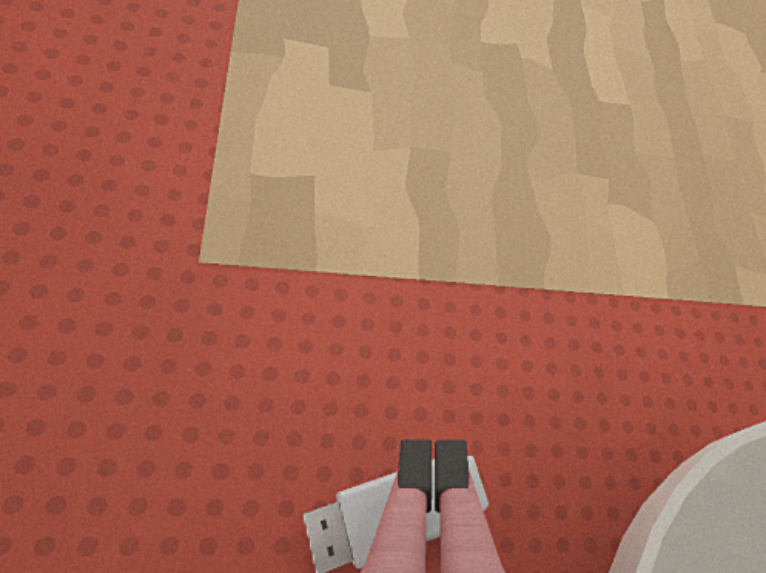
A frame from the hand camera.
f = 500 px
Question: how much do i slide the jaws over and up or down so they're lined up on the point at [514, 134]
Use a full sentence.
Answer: Centering the claw on the point at [514, 134] means moving it 3.0 cm right and 4.8 cm up.

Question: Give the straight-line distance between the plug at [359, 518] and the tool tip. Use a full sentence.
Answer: Measured at the fingertips, my distance to the plug at [359, 518] is 2.5 cm.

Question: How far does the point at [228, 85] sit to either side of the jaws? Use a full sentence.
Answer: The sideways correction needed to align the end effector with the point at [228, 85] is 6.8 cm left.

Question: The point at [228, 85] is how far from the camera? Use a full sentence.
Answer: The camera sees the point at [228, 85] at a depth of 16.6 cm.

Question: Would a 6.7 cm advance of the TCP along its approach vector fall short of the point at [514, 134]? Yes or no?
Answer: yes

